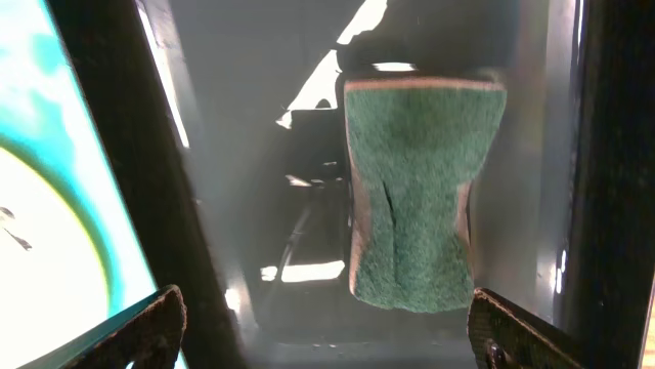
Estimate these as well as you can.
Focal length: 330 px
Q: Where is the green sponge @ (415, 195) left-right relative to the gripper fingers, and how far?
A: 33 millimetres to the right
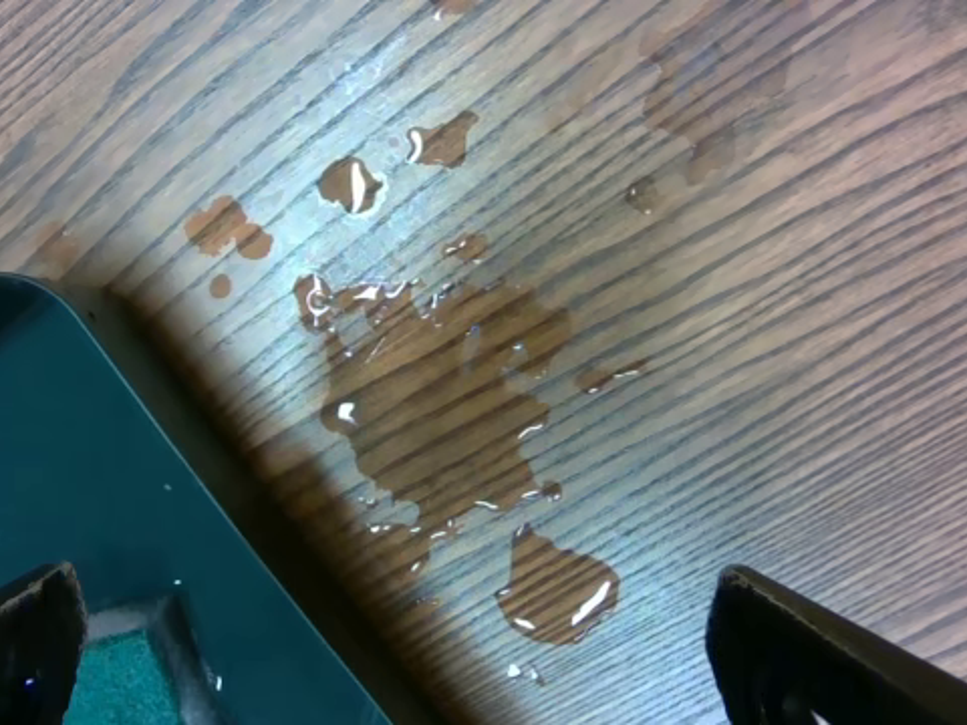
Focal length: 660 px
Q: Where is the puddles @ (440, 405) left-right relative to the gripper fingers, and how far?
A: 14 millimetres to the right
